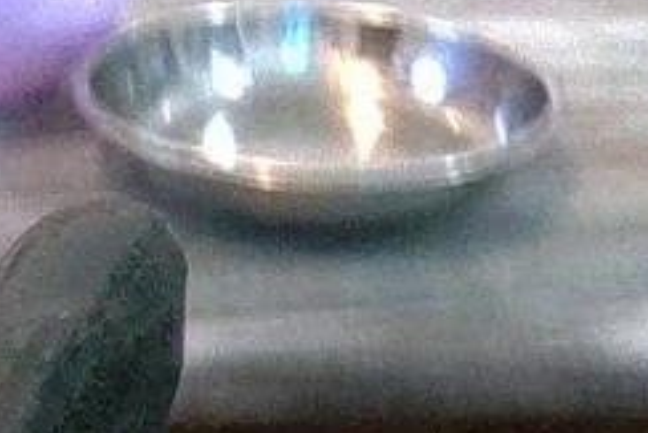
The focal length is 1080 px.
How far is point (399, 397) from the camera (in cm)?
26.9
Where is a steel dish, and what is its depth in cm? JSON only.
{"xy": [314, 96], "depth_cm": 37.9}
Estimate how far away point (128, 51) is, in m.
0.355
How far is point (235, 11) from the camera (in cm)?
38.3
